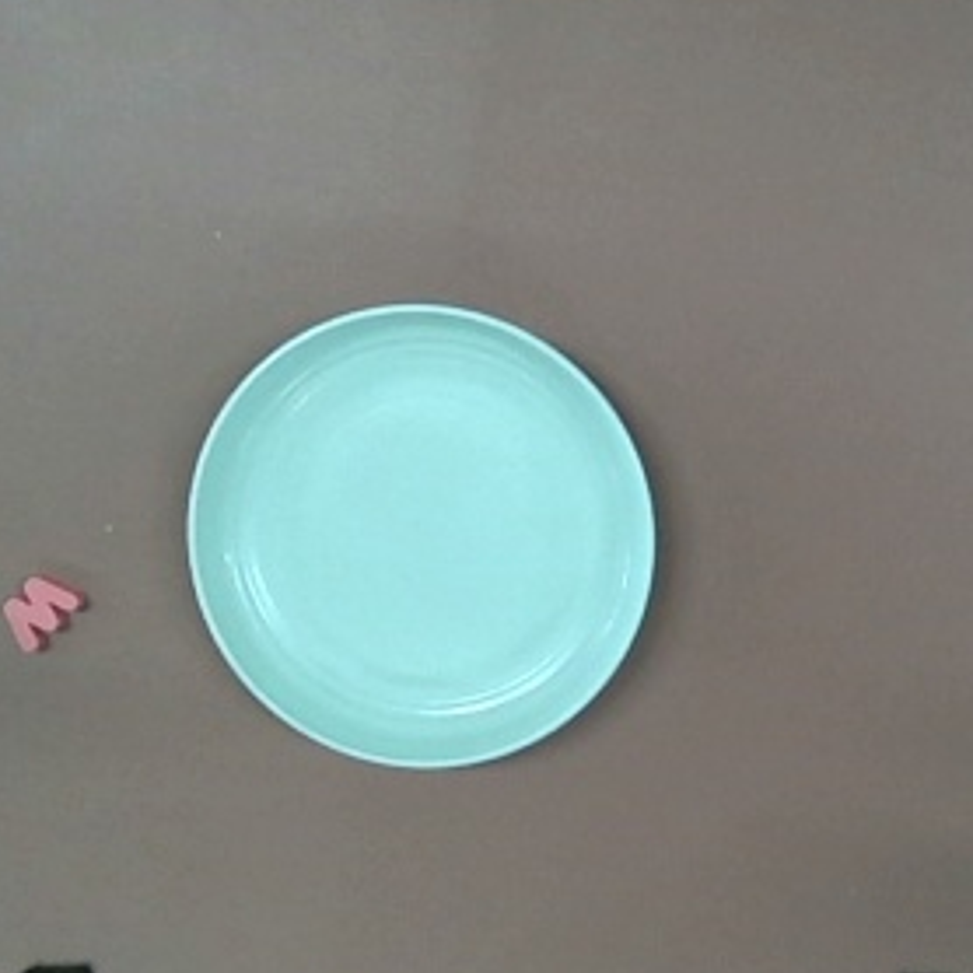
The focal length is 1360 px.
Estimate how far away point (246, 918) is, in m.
0.63
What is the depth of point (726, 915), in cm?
61.4
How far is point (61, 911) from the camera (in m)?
0.64
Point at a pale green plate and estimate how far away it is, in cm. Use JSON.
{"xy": [421, 533], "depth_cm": 59.2}
